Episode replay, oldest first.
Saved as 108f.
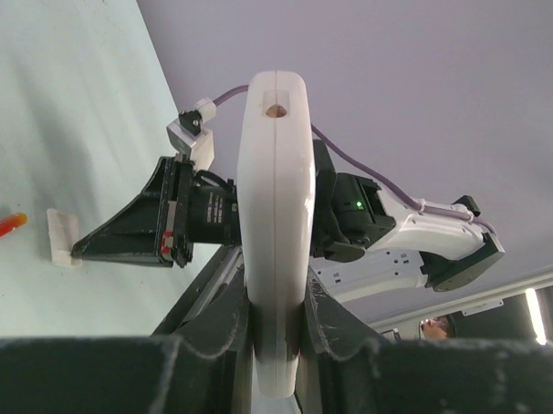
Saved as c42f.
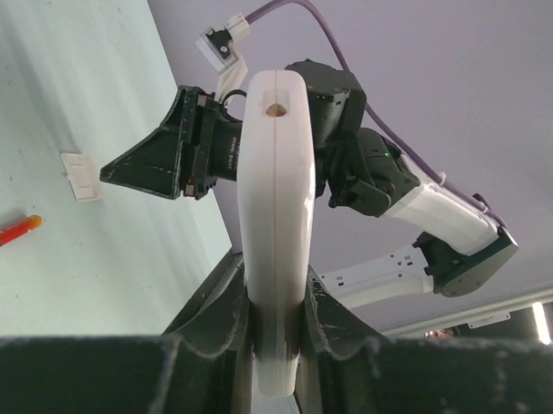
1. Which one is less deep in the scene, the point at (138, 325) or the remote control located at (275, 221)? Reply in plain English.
That's the remote control located at (275, 221).
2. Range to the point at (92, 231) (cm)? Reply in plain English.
Depth: 35.4 cm.
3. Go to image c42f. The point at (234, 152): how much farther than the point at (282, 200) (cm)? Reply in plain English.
25.0 cm more distance.
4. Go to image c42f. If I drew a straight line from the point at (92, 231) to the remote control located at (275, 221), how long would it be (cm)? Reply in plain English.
Roughly 32.7 cm.
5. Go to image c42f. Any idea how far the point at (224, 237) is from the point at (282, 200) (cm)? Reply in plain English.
I'd say 72.6 cm.
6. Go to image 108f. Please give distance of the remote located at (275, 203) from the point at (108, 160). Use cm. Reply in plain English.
Around 41.5 cm.
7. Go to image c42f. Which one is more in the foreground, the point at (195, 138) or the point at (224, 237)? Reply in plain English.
Pretty sure it's the point at (195, 138).
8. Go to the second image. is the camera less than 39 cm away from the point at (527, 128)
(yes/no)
no
